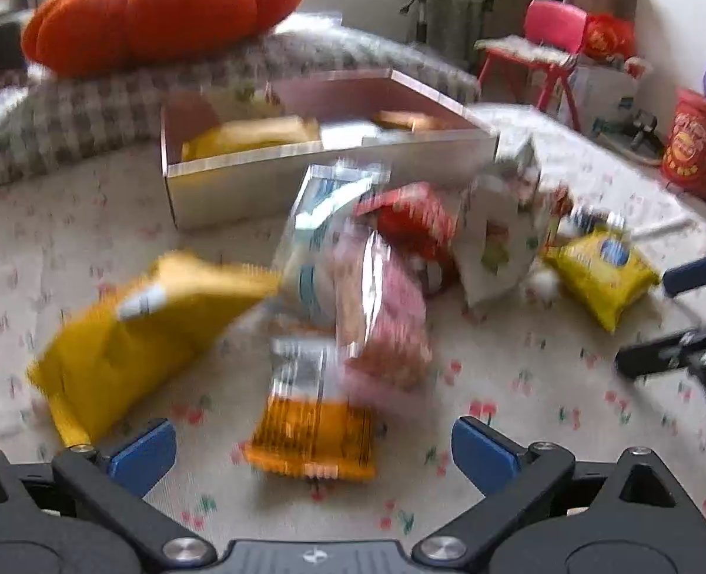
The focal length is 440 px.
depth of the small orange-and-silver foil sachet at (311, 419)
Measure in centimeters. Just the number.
16.8
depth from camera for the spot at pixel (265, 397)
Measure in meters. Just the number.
0.189
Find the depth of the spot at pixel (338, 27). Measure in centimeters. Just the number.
64.9
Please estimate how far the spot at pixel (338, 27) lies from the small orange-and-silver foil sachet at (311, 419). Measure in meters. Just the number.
0.690
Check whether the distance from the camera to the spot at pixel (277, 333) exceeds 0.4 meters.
nope
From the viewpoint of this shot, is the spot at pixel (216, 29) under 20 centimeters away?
nope
